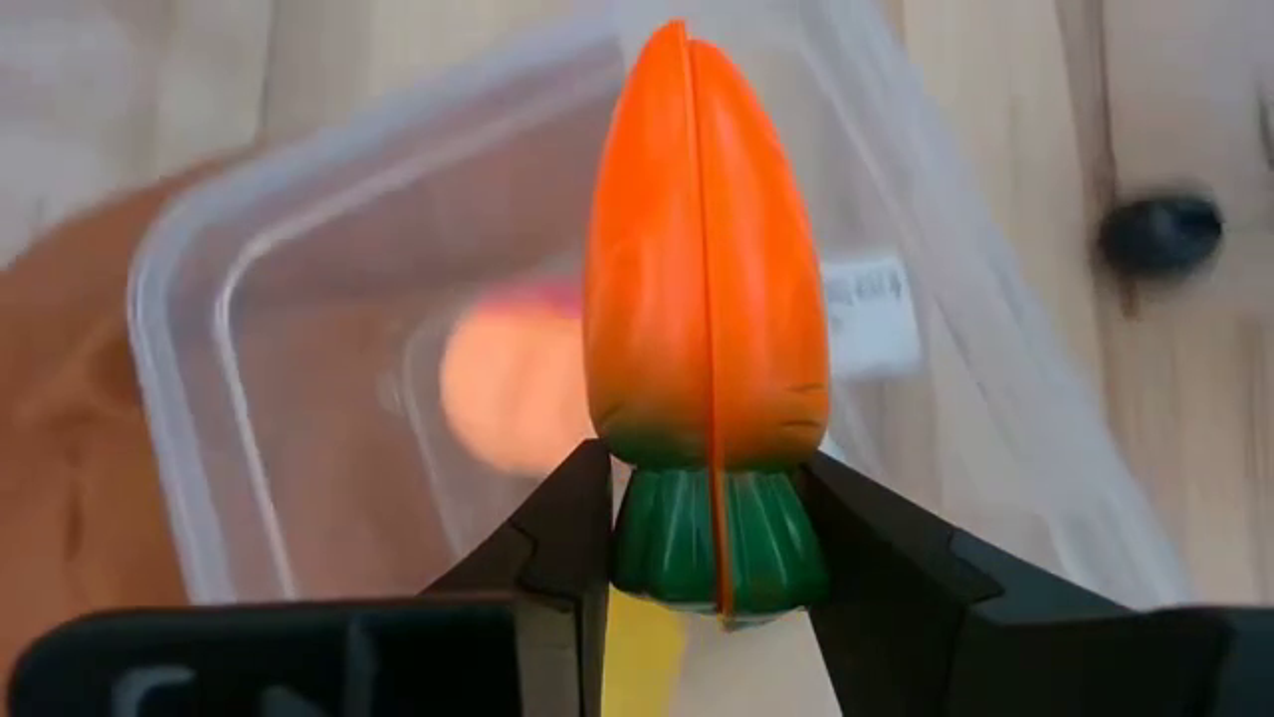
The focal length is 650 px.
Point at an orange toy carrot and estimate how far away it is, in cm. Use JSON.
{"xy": [705, 335], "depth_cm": 8.3}
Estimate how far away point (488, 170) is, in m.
0.216
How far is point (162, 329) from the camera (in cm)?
14.0
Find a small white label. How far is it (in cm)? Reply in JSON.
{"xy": [872, 335], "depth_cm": 18.6}
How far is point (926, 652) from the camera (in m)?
0.066
